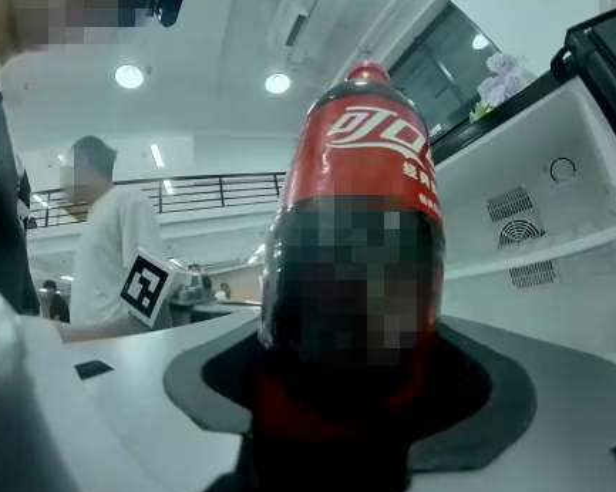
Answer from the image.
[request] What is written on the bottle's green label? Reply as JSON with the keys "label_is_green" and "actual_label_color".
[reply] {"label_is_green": false, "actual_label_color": "red"}
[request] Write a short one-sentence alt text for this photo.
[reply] A gripper's view of a cola bottle in a bright indoor space, with a person in a white shirt in the background.
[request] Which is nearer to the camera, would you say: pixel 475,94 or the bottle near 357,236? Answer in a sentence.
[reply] Checking pixel 475,94 against the bottle near 357,236, the one with less depth is the bottle near 357,236.
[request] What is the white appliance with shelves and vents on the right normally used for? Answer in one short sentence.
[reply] It looks like a fridge, which is normally used to keep food and drinks cold.
